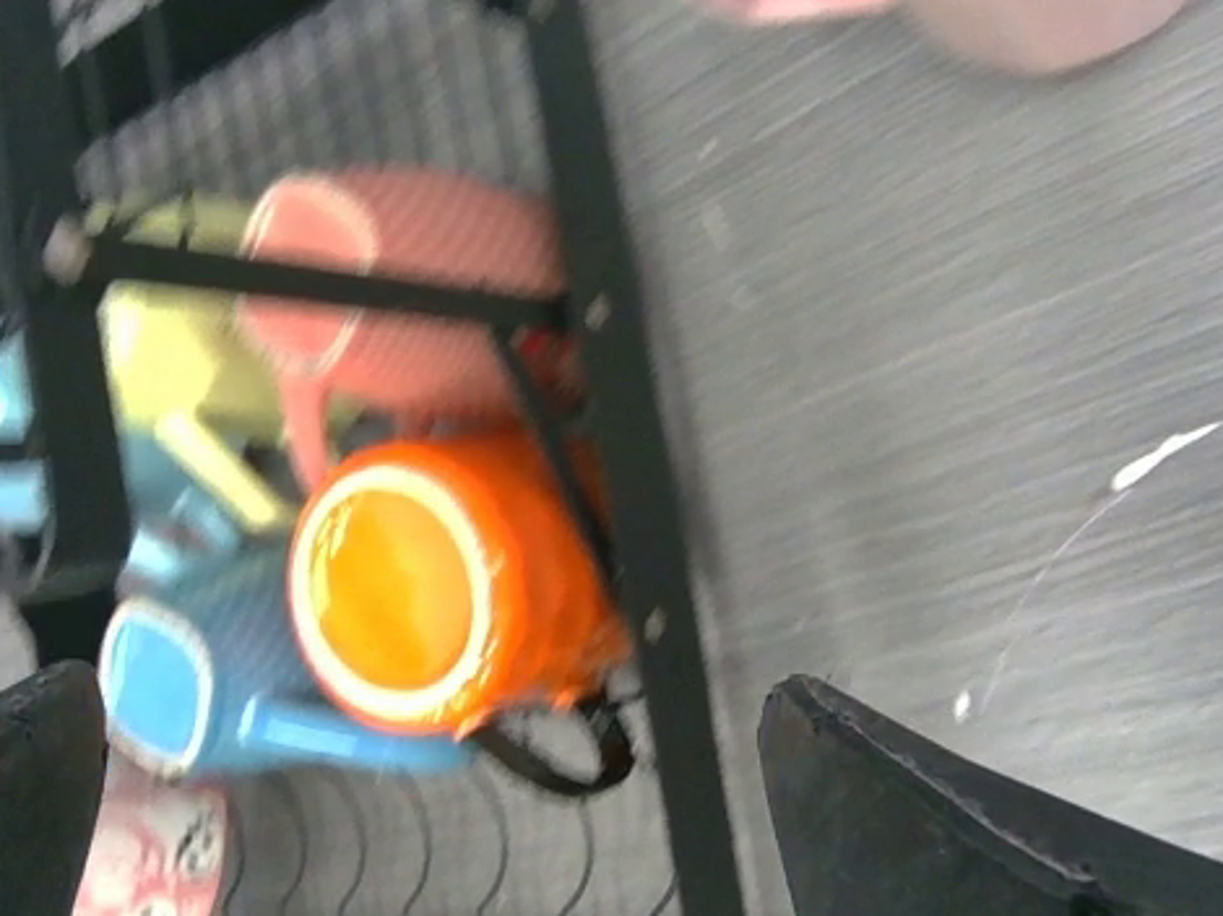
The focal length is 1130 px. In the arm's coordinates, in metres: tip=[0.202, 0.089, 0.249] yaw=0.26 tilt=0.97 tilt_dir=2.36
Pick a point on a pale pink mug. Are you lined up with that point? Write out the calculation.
Pale pink mug: at (1055, 9)
Where the gripper would land if it went straight down: (900, 572)
Gap right in the image ≈ 0.048 m
Gap up in the image ≈ 0.131 m
Image right, in the arm's axes = (cos(yaw), sin(yaw)) = (cos(0.26), sin(0.26)) = (0.966, 0.257)
Image up, in the arm's axes = (-sin(yaw), cos(yaw)) = (-0.257, 0.966)
Move = gap right × image right + gap up × image up = 0.048 × (0.966, 0.257) + 0.131 × (-0.257, 0.966) = (0.013, 0.139) m
New position = tip + move = (0.202, 0.089) + (0.013, 0.139) = (0.215, 0.228) m
Distance to move = √(0.013² + 0.139²) = 0.140 m
Lined up (within 0.02 m)? 0.140 ≥ 0.02, so no
